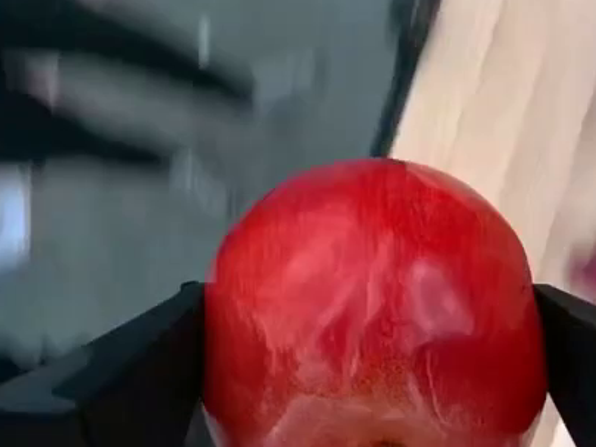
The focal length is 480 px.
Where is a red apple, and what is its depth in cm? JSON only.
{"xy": [378, 374], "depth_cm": 7.8}
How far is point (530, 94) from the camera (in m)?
0.38
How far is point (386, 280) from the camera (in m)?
0.08
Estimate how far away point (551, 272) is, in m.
0.37
